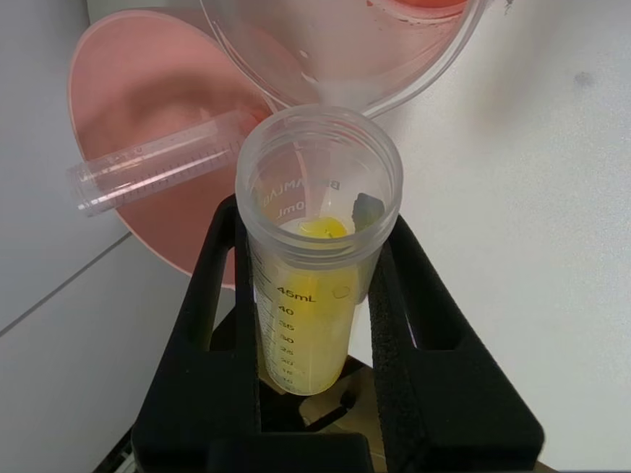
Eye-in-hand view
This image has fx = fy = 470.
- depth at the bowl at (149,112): 27 centimetres
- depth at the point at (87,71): 23 centimetres
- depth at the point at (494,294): 28 centimetres
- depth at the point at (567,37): 19 centimetres
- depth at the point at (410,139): 25 centimetres
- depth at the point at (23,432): 42 centimetres
